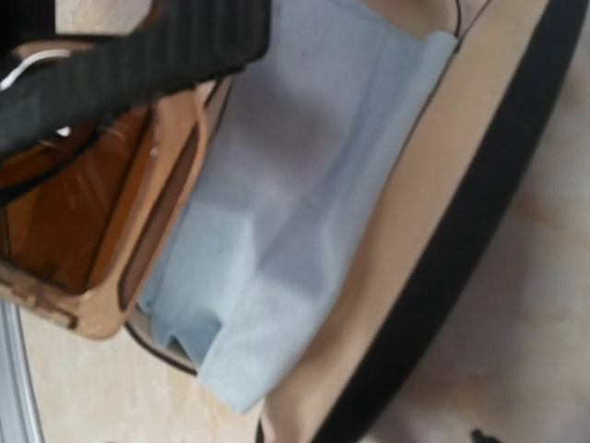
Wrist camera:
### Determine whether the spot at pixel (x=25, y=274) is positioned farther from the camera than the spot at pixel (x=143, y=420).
Nope.

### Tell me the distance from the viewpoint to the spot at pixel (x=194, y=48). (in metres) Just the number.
0.069

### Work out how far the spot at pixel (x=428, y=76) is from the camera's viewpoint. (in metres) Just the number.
0.143

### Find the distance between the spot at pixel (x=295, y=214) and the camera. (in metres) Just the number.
0.143

